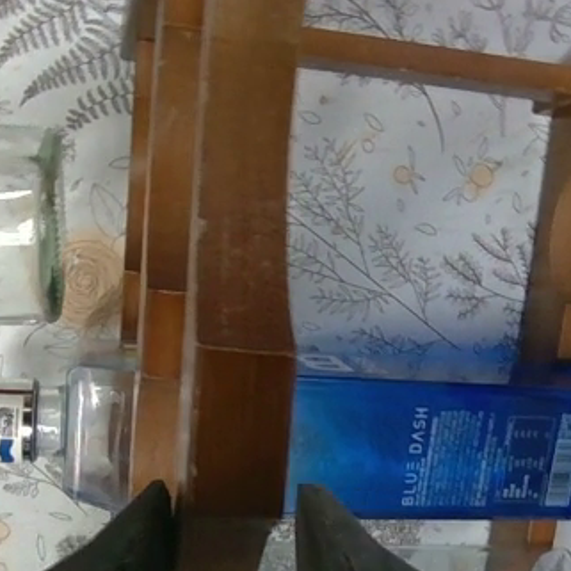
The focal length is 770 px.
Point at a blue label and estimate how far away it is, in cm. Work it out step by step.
Location: (475, 442)
Edge pixels: (475, 518), (478, 385)
Apparent size = sqrt((478 - 475)**2 + (518 - 385)**2) = 133 px
Physical size ~ 5.7 cm
Distance from the camera = focal length * physical size / apparent size = 770 * 5.7 / 133 = 33.0 cm
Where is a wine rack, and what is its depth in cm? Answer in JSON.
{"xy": [235, 232], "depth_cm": 12.5}
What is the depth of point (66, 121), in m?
0.34
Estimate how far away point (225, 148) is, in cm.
12.6
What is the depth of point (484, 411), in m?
0.31
